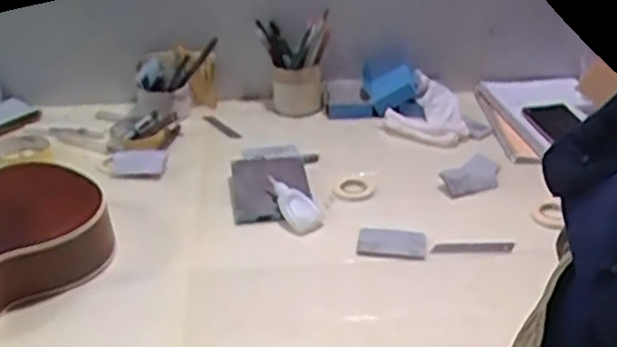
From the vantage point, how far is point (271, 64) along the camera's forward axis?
108.9 cm

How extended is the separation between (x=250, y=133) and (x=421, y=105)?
0.859 feet

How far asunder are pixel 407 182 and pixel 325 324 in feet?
0.847

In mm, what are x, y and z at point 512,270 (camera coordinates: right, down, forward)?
(227, 107, 791)

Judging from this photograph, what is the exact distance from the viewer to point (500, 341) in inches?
27.99

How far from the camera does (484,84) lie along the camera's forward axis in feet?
3.737

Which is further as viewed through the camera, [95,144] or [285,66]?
[285,66]

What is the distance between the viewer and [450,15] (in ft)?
3.835

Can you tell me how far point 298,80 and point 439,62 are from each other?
0.830ft

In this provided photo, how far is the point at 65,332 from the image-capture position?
728 mm

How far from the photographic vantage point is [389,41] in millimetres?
1107

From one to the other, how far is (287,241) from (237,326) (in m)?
0.132

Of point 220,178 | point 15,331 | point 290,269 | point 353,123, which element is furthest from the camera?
point 353,123

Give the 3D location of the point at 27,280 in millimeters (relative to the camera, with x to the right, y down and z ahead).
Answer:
(-291, 110, 747)

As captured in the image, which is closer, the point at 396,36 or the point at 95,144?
the point at 95,144

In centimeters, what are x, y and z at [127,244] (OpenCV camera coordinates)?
(-20.7, 8.1, 82.3)

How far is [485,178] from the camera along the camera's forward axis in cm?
93.2

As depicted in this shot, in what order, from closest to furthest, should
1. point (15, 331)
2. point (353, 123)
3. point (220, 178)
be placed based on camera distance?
point (15, 331), point (220, 178), point (353, 123)

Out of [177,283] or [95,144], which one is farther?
[95,144]

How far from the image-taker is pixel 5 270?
2.359 feet

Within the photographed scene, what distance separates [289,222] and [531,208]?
300 mm

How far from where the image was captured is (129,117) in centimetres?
100.5

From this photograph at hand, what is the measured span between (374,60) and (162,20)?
35.1 centimetres
